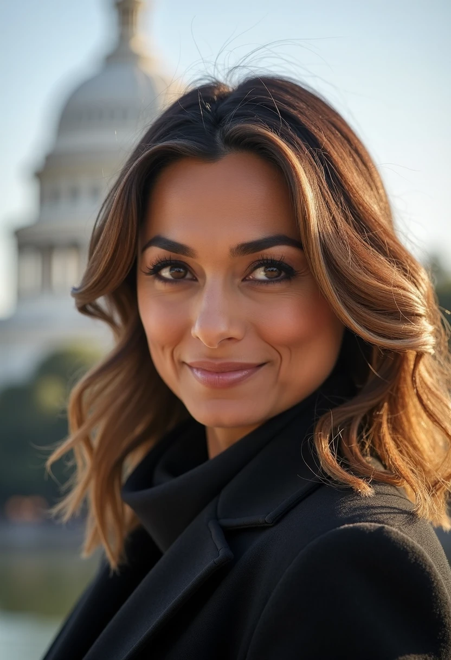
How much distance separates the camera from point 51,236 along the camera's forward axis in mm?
41375

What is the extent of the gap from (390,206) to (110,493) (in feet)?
3.90

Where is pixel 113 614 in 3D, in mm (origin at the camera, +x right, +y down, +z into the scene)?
(-281, 710, 2309)

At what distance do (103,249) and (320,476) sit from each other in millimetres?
812

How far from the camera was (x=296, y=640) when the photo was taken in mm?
1459

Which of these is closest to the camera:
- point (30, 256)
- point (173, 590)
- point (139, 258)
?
point (173, 590)

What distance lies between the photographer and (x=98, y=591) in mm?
2340

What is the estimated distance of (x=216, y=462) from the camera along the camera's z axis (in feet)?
6.65

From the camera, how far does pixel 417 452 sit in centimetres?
205

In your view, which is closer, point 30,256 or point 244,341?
point 244,341

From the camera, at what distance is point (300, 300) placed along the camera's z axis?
1984mm

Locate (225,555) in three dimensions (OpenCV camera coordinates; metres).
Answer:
(0.00, 0.43, 1.78)

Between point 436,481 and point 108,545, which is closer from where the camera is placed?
point 436,481

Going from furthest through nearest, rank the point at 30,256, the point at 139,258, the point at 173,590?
the point at 30,256, the point at 139,258, the point at 173,590

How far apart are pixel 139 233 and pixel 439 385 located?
82 cm

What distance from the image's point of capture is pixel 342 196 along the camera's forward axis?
6.51ft

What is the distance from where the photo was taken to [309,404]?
6.70 feet

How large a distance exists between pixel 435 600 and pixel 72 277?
134 feet

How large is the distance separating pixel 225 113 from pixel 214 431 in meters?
0.79

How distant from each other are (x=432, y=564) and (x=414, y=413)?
62 cm

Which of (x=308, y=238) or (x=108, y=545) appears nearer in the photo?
(x=308, y=238)

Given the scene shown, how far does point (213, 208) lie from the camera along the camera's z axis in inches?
78.6

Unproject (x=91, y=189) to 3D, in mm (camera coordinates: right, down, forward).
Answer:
(-6117, -6439, 42344)
